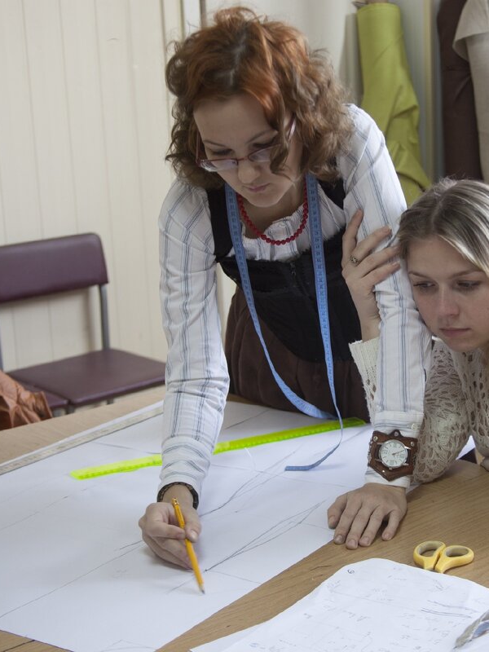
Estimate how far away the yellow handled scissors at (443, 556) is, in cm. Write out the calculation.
Edges: (413, 550), (472, 561)
Real size across the view ≈ 8.1 cm
Size in pixels = √((472 − 413)² + (561 − 550)²) = 60 px
Focal length ≈ 1010 px
Distance = focal length × real size ÷ size in pixels = 1010 × 8.1 ÷ 60 = 136.3 cm
